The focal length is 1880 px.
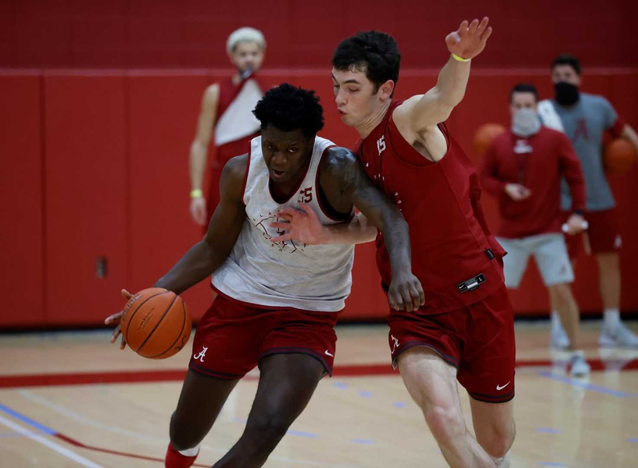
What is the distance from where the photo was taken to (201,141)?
1380cm

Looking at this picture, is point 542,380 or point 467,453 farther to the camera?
point 542,380

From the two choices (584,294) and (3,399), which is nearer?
(3,399)

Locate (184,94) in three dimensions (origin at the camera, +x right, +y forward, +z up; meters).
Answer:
(-1.28, 17.75, 1.32)

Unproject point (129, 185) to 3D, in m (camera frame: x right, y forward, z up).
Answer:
(-1.80, 17.77, 0.46)

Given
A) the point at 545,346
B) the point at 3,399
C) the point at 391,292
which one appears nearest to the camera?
the point at 391,292

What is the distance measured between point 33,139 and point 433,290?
10.5 meters

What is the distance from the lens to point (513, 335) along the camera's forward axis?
305 inches

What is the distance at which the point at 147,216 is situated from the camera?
17.8 m

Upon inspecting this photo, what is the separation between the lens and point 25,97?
17.3m

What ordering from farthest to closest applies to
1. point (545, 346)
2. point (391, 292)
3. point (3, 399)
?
point (545, 346)
point (3, 399)
point (391, 292)

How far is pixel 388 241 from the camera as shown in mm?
7055

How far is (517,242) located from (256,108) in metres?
7.82

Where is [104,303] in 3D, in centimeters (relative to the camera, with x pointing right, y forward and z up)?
(-203, 1783, -66)

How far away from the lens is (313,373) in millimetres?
7391

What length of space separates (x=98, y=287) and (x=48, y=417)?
20.1ft

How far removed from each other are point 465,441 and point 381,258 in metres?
1.03

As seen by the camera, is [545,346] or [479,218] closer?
[479,218]

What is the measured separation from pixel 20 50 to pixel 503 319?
36.6 ft

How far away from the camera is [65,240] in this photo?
1766 cm

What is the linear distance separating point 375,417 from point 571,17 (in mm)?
9131

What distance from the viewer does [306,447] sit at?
10.4 metres

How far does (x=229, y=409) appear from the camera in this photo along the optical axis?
40.2ft
